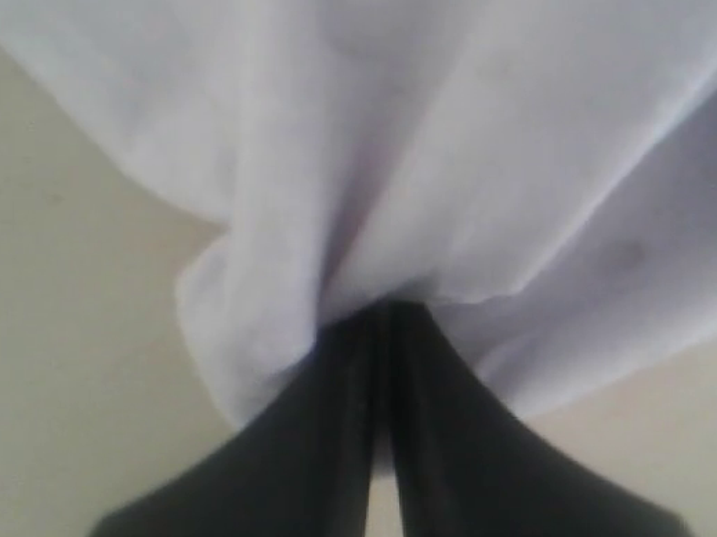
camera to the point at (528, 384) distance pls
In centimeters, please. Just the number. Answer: 13.7
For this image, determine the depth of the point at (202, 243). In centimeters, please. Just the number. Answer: 11.5
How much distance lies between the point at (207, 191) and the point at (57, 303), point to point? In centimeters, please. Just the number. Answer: 3.1
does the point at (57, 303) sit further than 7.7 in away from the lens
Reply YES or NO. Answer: NO
